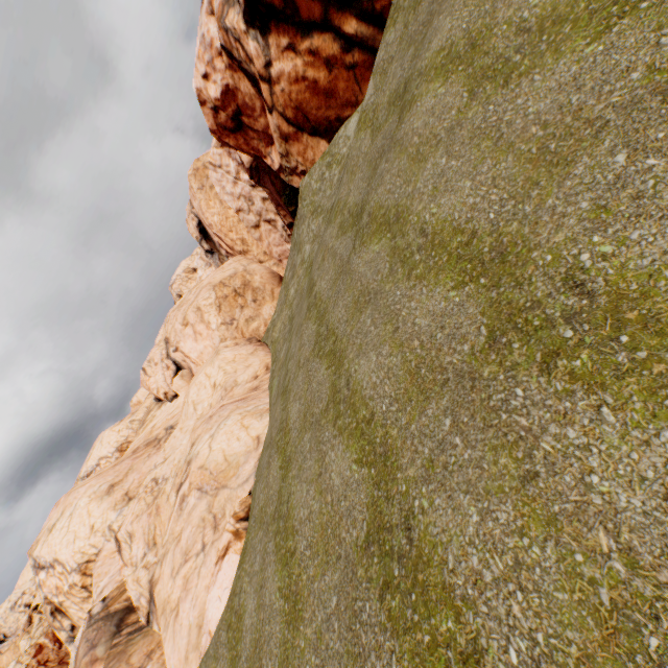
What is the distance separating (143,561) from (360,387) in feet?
49.6

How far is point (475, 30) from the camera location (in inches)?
233

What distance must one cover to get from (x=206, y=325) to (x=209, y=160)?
44666 millimetres

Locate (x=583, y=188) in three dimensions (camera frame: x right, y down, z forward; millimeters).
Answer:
(2494, -1453, 3332)

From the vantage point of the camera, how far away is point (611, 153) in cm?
320

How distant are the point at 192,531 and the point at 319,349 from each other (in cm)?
944

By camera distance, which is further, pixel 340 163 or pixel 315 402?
pixel 340 163

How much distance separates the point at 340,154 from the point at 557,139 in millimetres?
18886

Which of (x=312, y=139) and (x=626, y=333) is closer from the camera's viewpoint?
(x=626, y=333)

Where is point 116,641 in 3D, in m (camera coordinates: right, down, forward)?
(-8.77, 12.39, 13.46)

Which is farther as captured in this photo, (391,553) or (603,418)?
(391,553)

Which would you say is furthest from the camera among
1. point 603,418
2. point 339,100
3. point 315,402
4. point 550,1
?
point 339,100

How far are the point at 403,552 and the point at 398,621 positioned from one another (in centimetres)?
60

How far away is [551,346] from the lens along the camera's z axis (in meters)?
3.04

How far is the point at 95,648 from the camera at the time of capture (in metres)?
14.1

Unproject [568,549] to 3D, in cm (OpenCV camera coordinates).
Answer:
(167, 154, 238)

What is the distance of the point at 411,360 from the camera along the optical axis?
493 centimetres

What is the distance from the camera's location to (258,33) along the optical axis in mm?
18641

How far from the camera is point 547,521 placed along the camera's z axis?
8.37 ft

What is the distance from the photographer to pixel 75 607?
2450 centimetres

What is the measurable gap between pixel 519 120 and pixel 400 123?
4.32m

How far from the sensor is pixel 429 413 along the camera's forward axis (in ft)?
13.9

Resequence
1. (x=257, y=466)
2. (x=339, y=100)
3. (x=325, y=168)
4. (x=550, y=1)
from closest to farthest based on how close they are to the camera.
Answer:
(x=550, y=1), (x=257, y=466), (x=339, y=100), (x=325, y=168)
